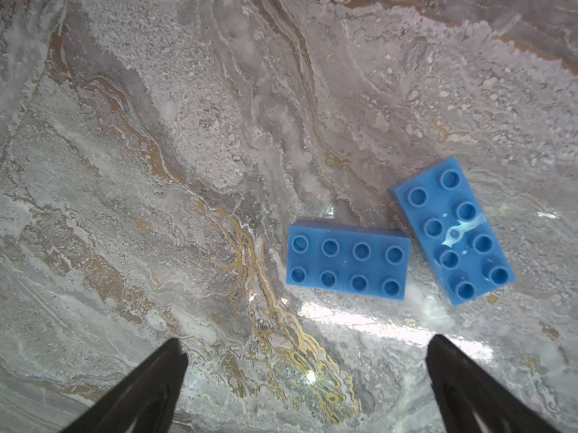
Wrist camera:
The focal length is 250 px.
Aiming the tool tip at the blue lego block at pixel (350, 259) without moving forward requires 2.3 cm right and 0.5 cm up.
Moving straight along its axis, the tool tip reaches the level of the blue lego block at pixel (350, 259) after 4.3 cm.
